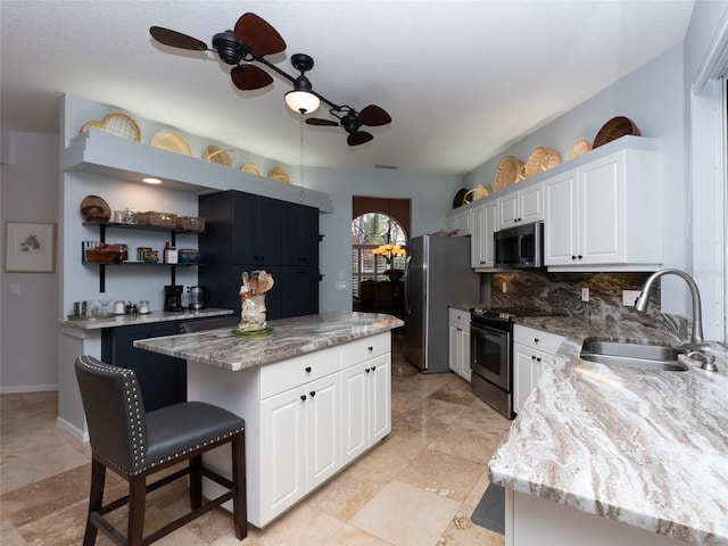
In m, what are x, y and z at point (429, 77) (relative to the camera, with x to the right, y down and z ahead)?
(0.50, -1.50, 2.79)

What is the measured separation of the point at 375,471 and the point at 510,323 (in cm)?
168

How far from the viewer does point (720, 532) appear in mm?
541

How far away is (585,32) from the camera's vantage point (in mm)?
2240

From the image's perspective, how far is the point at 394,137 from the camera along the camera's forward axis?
13.3 ft

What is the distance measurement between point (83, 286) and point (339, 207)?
10.5ft

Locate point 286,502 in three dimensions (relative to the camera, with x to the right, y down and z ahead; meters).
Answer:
(-0.40, 1.17, 1.86)

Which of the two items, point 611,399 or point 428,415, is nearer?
point 611,399

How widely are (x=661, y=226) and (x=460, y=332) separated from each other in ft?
7.56

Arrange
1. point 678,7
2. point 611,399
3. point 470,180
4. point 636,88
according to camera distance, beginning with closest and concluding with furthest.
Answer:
point 611,399
point 678,7
point 636,88
point 470,180

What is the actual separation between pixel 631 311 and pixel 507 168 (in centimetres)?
216

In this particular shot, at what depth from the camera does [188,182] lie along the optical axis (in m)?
3.55

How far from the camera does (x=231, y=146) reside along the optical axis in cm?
434

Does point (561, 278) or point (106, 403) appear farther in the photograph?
point (561, 278)

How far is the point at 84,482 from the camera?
227 centimetres

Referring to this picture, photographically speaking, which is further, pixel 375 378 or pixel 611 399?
pixel 375 378

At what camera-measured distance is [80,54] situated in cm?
251

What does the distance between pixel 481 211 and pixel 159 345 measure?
3673mm

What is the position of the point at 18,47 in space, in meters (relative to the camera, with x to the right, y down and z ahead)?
(-2.31, -1.51, 2.43)

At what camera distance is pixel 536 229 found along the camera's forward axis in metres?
3.22

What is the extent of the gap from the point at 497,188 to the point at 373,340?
280 cm

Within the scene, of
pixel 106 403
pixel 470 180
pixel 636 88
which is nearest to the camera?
pixel 106 403

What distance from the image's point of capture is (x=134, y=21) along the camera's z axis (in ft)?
7.20
